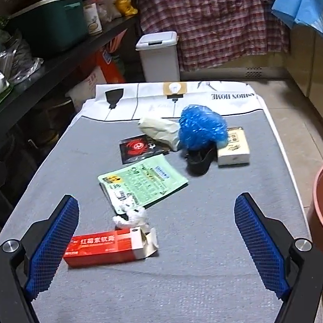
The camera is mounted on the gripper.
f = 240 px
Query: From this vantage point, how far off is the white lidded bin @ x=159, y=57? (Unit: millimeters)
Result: I'd say 1080 millimeters.
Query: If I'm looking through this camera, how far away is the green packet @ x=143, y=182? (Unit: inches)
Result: The camera is 14.8 inches from the green packet @ x=143, y=182.
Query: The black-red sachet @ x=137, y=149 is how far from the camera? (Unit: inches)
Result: 17.7 inches from the camera.
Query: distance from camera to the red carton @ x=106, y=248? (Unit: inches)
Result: 10.4 inches.
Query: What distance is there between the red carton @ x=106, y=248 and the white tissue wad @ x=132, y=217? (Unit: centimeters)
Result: Somewhere around 5.4 centimeters.
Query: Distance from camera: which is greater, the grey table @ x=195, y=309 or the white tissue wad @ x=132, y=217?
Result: The white tissue wad is deeper.
